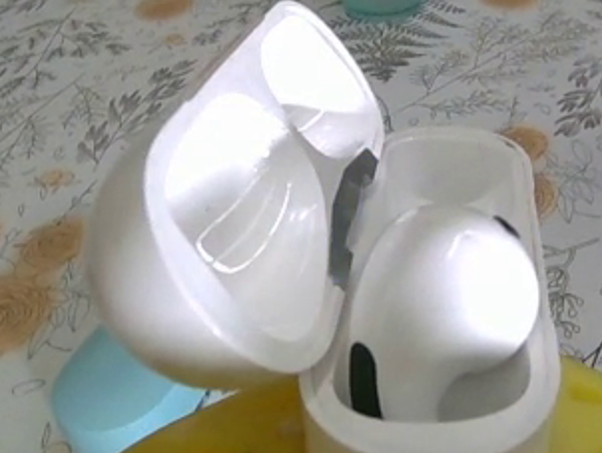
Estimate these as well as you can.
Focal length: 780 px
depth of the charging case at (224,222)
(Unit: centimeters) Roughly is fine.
About 6 centimeters.
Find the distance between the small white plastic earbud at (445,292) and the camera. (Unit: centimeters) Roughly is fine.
About 7 centimeters.
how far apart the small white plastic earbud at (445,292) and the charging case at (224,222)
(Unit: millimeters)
About 19 millimeters.
